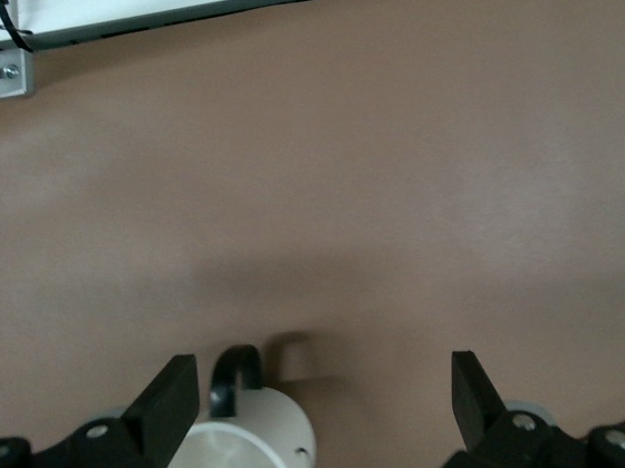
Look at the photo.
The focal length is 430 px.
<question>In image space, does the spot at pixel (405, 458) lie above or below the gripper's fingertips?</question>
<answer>below</answer>
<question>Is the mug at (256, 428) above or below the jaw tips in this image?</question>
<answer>below</answer>
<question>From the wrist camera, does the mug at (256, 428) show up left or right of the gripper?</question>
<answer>left</answer>
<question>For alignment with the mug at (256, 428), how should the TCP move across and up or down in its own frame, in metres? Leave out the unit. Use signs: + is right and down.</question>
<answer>-0.046, 0.083</answer>
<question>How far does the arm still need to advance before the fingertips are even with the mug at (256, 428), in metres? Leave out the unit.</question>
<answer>0.080</answer>
